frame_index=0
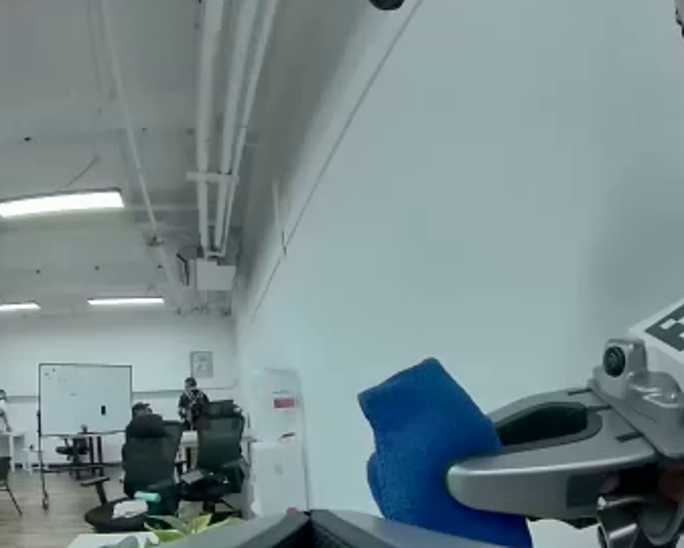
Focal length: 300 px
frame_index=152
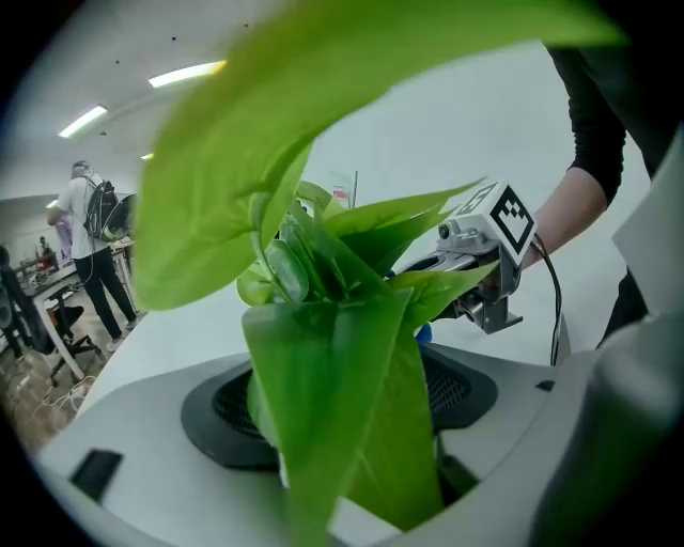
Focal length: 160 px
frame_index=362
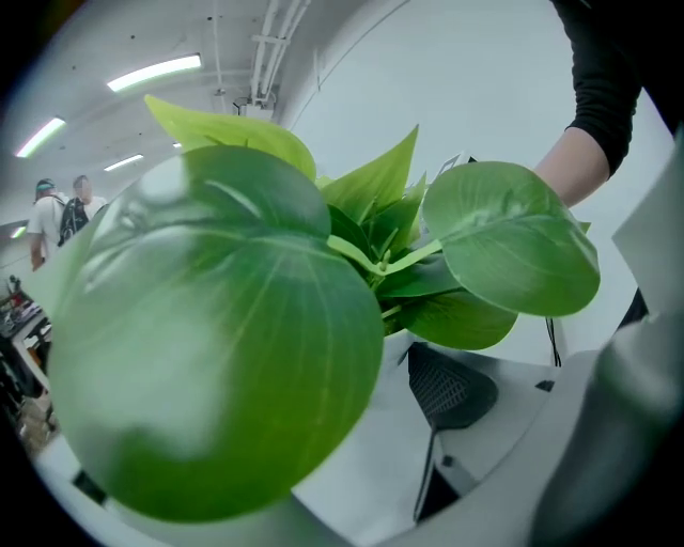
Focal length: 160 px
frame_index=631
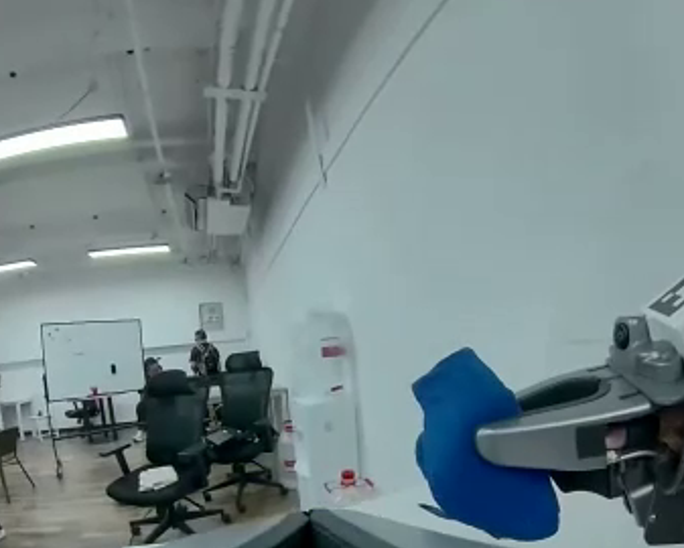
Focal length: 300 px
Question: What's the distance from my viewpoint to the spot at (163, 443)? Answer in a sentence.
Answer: The camera's distance to the spot at (163, 443) comes out to 151 centimetres.

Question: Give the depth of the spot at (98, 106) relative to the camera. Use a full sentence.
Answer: The camera is separated from the spot at (98, 106) by 228 centimetres.

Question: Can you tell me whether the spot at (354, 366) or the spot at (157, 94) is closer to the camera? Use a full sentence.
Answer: Between the spot at (157, 94) and the spot at (354, 366), the nearer to the camera turns out to be the spot at (354, 366).

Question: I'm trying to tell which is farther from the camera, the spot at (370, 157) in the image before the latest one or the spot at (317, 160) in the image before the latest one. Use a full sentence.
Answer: Of the spot at (370, 157) in the image before the latest one and the spot at (317, 160) in the image before the latest one, the more remote from the camera is the spot at (317, 160) in the image before the latest one.

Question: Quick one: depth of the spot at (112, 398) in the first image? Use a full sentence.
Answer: The distance between the lens and the spot at (112, 398) in the first image is 299 centimetres.

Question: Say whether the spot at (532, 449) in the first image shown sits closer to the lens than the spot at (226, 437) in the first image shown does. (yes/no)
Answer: yes

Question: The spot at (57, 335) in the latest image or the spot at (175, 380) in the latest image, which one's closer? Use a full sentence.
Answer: Of the spot at (175, 380) in the latest image and the spot at (57, 335) in the latest image, the camera is closer to the spot at (175, 380) in the latest image.

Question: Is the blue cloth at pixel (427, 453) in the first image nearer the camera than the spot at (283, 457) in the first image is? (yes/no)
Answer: yes

